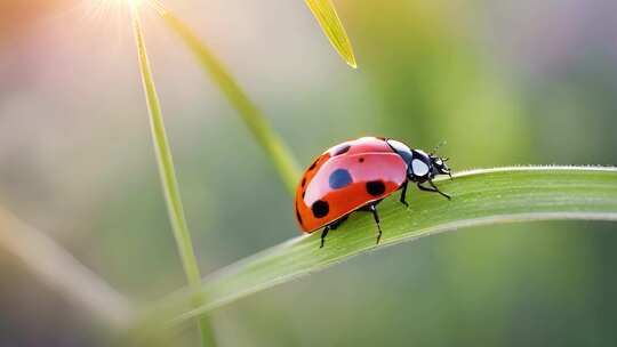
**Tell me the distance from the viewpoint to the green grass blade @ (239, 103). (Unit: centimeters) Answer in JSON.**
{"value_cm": 6.3}

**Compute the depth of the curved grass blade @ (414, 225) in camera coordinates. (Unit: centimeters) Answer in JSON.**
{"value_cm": 5.3}

